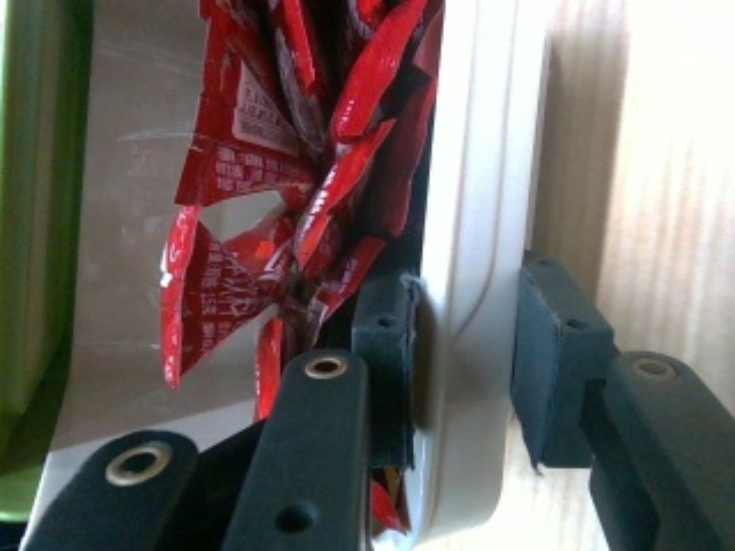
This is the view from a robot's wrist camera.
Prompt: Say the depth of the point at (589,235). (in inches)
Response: about 5.1 inches

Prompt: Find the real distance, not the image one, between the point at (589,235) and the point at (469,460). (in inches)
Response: about 3.1 inches

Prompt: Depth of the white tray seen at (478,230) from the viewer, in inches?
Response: about 3.0 inches

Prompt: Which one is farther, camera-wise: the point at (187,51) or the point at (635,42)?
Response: the point at (187,51)

